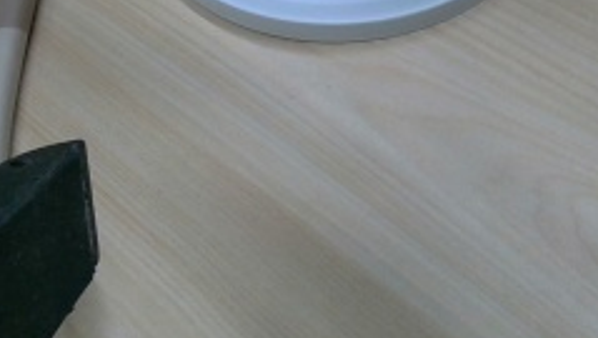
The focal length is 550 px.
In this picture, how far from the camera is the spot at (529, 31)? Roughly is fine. 0.23 m
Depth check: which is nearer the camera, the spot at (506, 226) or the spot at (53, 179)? The spot at (53, 179)
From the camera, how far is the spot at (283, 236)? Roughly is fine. 0.21 m
